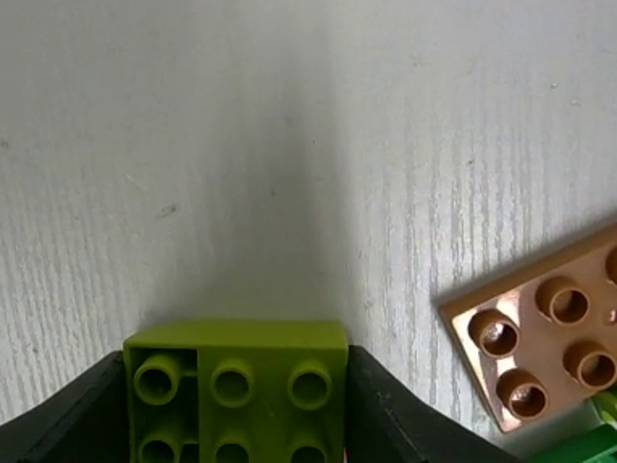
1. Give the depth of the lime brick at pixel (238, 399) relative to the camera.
12.8 cm
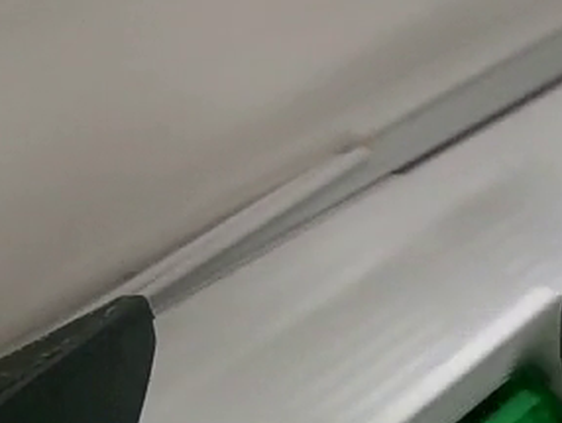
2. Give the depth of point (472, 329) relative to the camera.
33.0 cm
